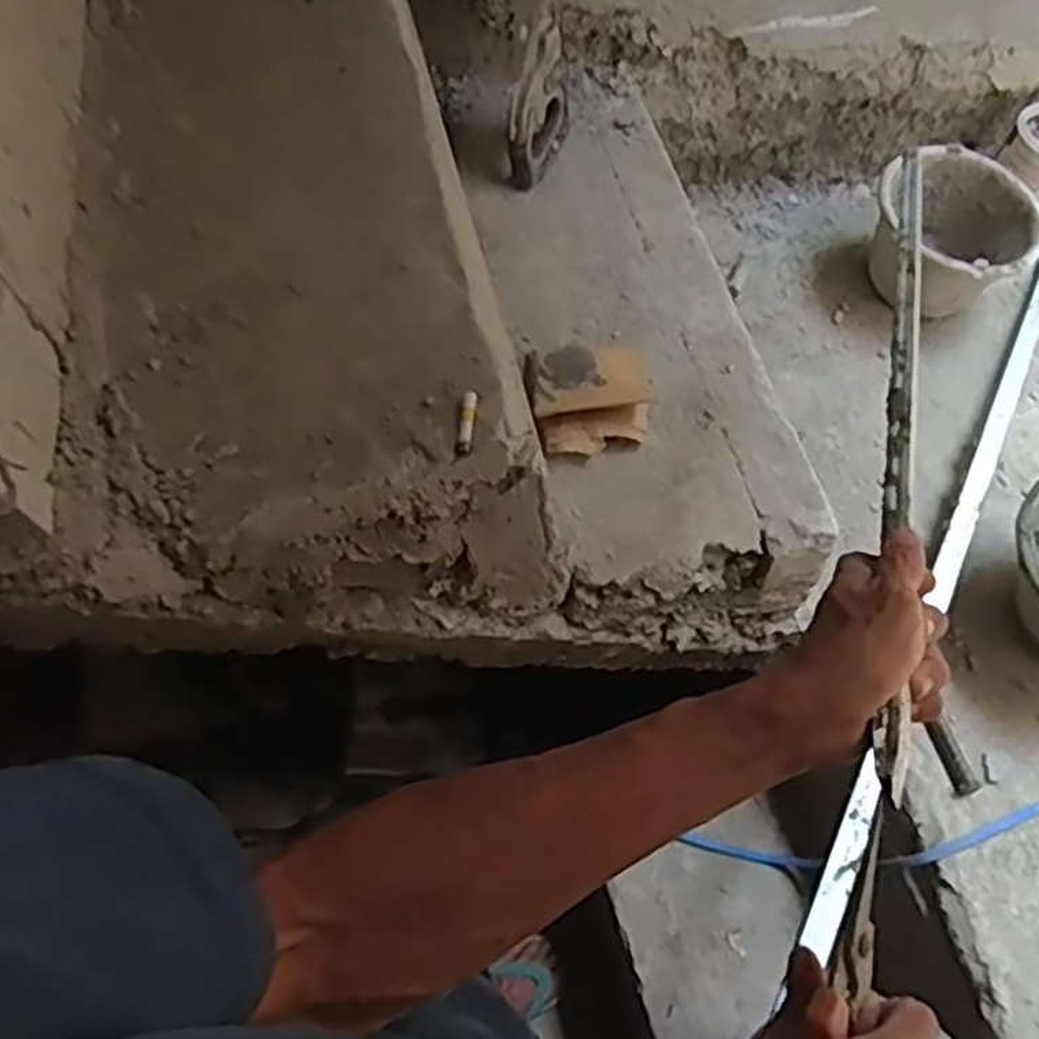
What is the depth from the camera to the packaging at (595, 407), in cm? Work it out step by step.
Opposite edges: (529, 396), (650, 396)
Actual span across the line of sight ≈ 12.4 cm
Apparent span = 650 - 529 = 121 px
Focal length ≈ 900 px
Distance = focal length × actual span / apparent span = 900 × 12.4 / 121 = 92.2 cm
